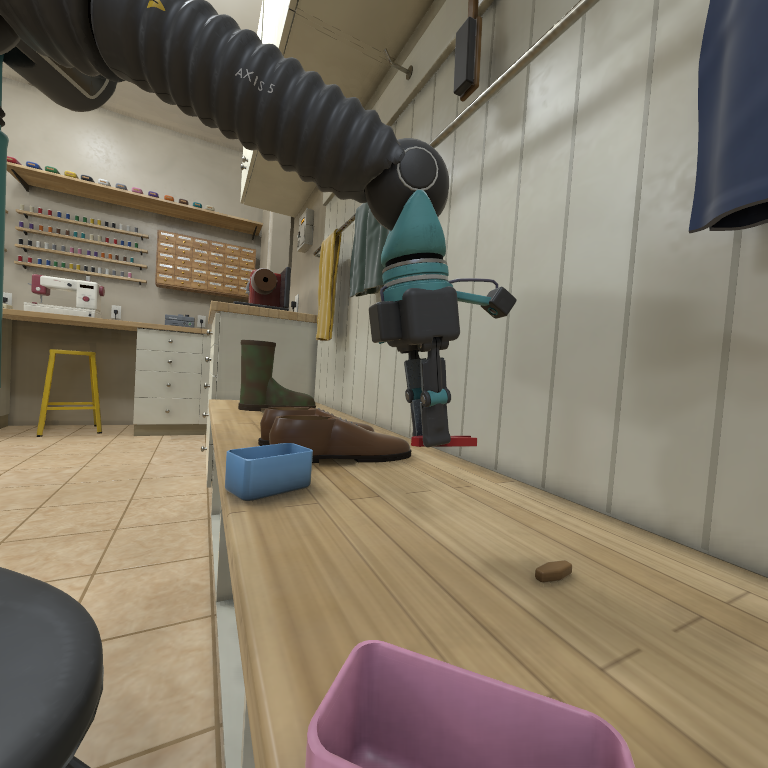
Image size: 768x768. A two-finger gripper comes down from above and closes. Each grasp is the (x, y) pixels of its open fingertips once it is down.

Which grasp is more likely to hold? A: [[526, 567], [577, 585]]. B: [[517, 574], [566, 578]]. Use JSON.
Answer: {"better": "A", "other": "finger_hits_object"}

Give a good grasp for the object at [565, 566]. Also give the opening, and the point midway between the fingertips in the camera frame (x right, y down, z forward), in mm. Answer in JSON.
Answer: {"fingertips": [[537, 561], [569, 591]], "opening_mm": 44, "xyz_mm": [146, 166, 309]}

